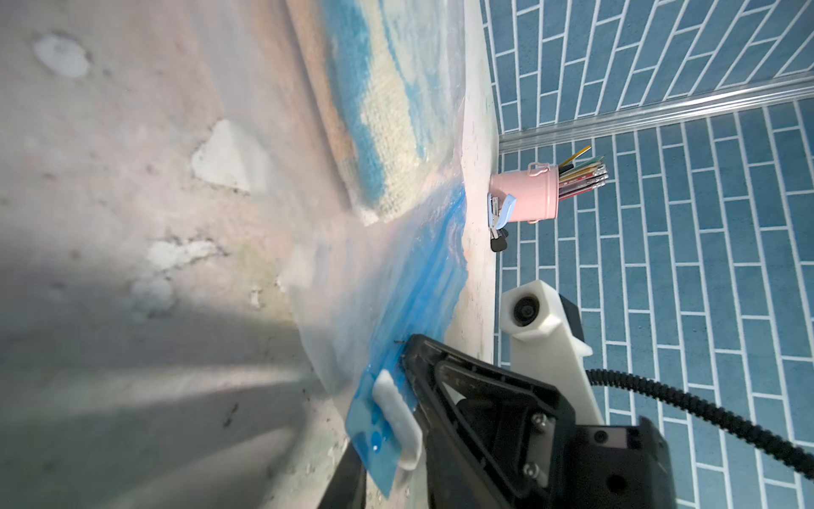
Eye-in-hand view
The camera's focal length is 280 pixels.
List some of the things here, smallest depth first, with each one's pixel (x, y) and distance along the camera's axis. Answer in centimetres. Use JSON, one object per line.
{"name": "light blue clip", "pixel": [507, 209], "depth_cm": 50.5}
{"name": "pink bucket", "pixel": [535, 190], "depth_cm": 50.5}

